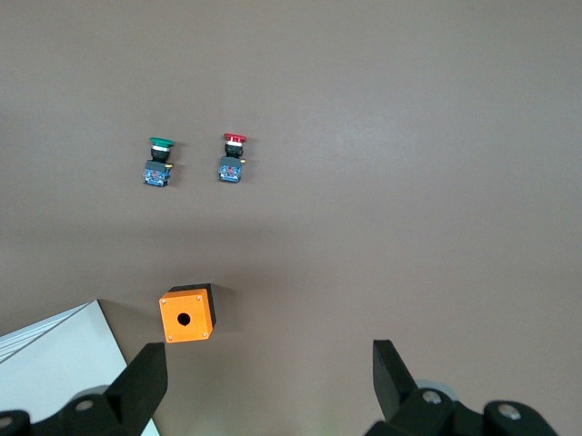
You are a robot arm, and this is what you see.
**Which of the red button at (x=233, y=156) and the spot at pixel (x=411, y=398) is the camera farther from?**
the red button at (x=233, y=156)

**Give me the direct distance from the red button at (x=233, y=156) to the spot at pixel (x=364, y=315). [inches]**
14.5 inches

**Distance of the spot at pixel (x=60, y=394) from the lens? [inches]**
19.2 inches

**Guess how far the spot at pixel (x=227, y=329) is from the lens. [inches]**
25.5 inches

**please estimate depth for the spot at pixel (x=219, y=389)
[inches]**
26.1 inches

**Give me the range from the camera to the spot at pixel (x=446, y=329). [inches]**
25.4 inches

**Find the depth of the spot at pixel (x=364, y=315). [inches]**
25.3 inches

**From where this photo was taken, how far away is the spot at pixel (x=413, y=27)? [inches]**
22.6 inches

